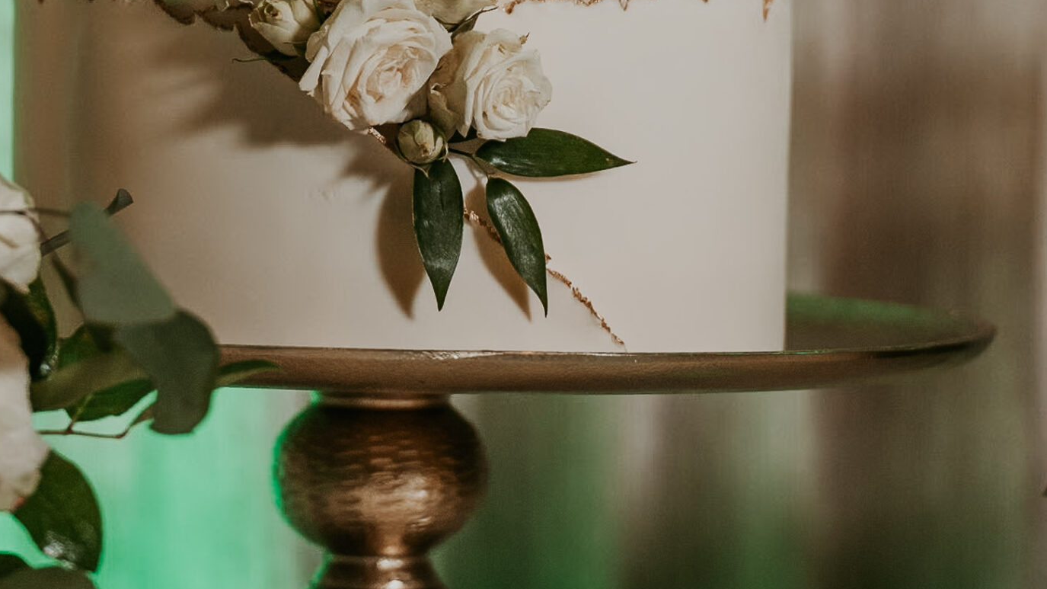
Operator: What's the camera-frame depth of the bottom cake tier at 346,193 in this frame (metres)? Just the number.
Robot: 1.30
